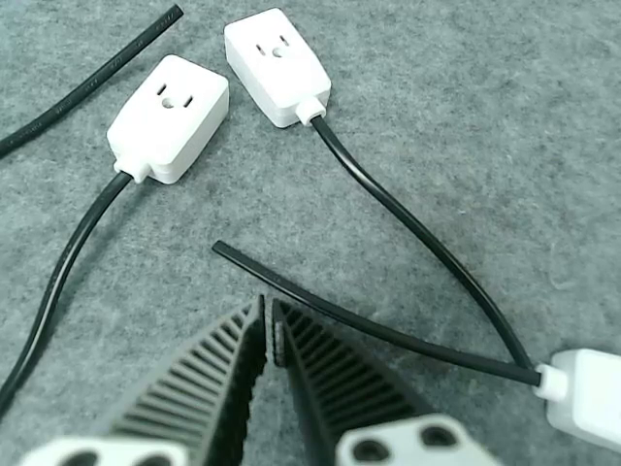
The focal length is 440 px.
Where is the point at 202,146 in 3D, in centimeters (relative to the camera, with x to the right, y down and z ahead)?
(-4.3, -3.6, 17.8)

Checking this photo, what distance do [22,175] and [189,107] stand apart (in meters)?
0.072

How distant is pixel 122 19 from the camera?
0.208 meters

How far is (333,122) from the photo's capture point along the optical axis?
7.82 inches

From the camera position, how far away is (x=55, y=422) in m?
0.141

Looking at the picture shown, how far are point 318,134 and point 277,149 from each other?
0.062ft

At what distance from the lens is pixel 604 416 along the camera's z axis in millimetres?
143

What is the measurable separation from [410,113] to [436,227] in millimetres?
59

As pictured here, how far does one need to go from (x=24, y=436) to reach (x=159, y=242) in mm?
76

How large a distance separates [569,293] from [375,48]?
14.3 cm

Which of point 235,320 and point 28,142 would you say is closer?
point 235,320

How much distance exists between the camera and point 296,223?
0.581 ft

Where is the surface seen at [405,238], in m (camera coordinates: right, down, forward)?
(0.040, 0.002, 0.180)

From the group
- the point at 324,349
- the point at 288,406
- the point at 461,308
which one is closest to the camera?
the point at 324,349

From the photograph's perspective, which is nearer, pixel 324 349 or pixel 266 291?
pixel 324 349

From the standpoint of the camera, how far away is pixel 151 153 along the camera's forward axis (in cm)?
16.0

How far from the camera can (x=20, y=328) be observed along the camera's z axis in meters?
0.151

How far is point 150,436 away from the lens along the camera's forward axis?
0.078 metres

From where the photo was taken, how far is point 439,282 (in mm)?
174

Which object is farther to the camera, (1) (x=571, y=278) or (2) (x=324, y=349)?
(1) (x=571, y=278)

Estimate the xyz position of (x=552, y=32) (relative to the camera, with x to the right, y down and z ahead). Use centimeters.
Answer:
(13.3, -11.0, 23.8)

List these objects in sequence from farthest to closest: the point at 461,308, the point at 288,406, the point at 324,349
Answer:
1. the point at 461,308
2. the point at 288,406
3. the point at 324,349

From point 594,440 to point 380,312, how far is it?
0.267ft
